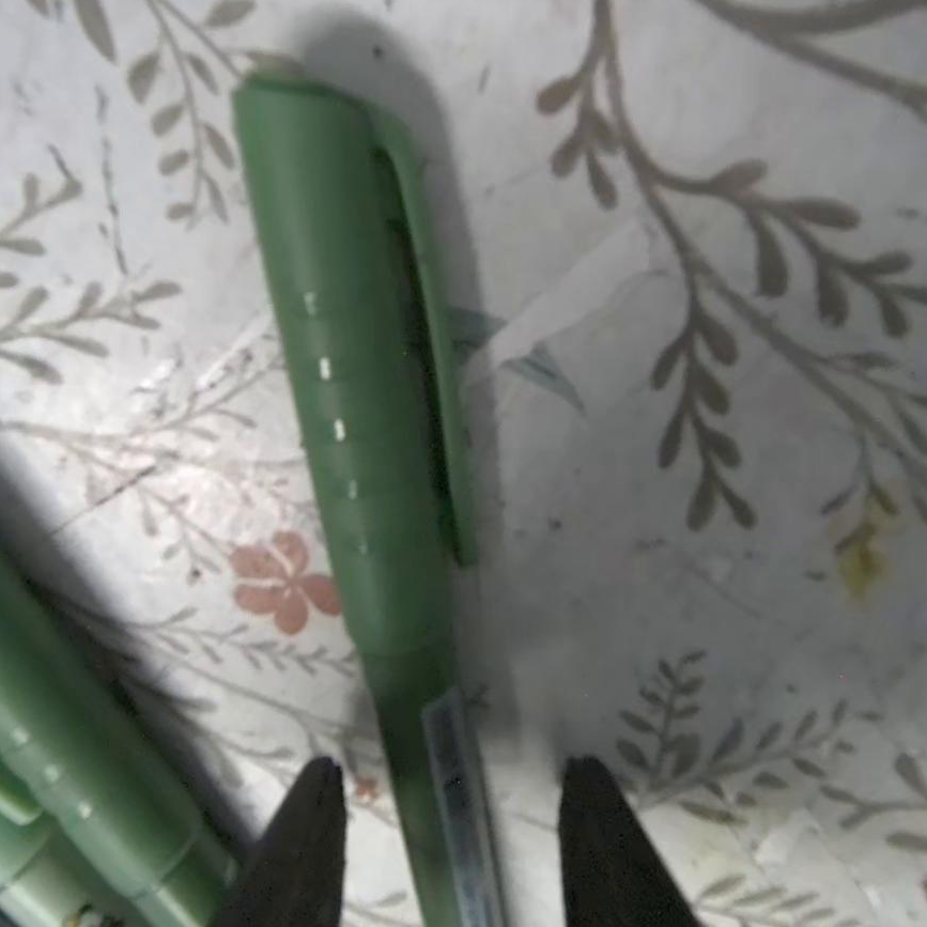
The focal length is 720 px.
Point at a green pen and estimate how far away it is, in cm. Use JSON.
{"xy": [335, 171], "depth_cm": 6.8}
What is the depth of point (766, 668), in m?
0.09
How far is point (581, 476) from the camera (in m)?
0.09
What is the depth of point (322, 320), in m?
0.07
